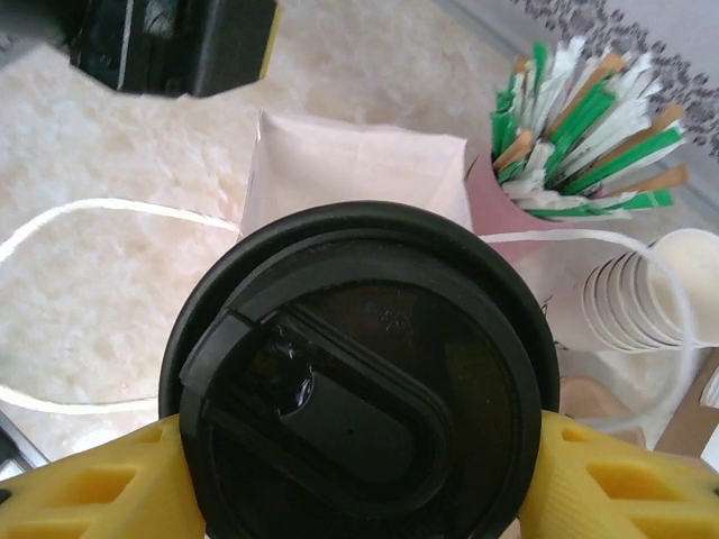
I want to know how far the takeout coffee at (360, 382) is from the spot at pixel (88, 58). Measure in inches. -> about 6.5 in
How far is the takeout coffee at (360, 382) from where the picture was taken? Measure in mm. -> about 86 mm
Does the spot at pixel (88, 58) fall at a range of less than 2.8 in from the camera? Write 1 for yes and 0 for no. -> 0
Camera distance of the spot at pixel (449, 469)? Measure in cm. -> about 8.7 cm
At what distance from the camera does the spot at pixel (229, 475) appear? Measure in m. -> about 0.087 m
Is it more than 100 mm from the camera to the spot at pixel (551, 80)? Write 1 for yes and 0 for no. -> 1
